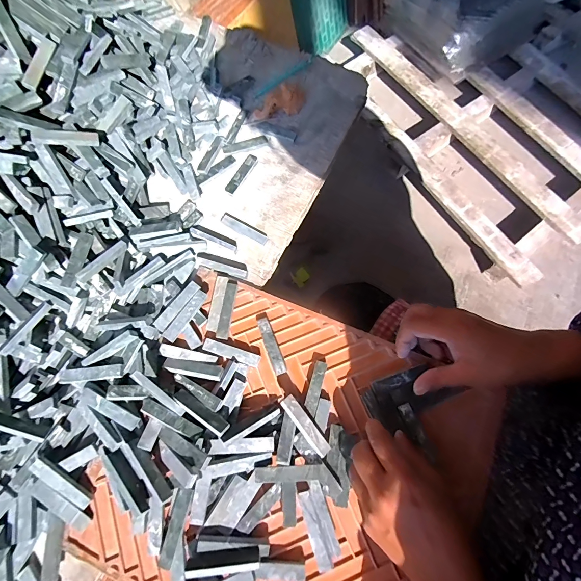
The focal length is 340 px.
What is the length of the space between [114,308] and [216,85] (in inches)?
12.35

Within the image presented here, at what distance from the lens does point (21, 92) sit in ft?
1.129

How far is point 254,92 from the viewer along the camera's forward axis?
1.592 feet

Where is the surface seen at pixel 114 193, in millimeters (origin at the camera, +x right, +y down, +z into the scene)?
(-203, -112, 393)

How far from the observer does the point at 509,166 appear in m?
0.885

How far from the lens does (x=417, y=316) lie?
340 millimetres

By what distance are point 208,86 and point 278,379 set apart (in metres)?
0.402

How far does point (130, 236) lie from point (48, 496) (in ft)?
0.890

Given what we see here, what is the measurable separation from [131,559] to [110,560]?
0.018 meters

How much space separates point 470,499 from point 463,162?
931mm

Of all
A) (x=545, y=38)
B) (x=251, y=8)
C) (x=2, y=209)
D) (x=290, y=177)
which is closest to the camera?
(x=2, y=209)

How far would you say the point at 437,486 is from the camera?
0.284 meters

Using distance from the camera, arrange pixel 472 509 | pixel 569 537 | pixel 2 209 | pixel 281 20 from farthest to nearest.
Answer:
pixel 281 20 → pixel 2 209 → pixel 472 509 → pixel 569 537

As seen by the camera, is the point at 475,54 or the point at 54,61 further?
the point at 475,54

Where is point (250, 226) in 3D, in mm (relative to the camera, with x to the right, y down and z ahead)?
(-50, -80, 425)

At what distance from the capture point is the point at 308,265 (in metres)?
0.895

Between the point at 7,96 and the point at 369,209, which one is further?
the point at 369,209

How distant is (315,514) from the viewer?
317mm

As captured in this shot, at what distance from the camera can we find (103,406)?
1.097ft

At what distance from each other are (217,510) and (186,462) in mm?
55

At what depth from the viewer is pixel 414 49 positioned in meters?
1.020

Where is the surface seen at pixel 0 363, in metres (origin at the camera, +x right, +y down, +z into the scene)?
(-0.288, 0.072, 0.338)

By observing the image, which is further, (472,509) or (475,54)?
(475,54)
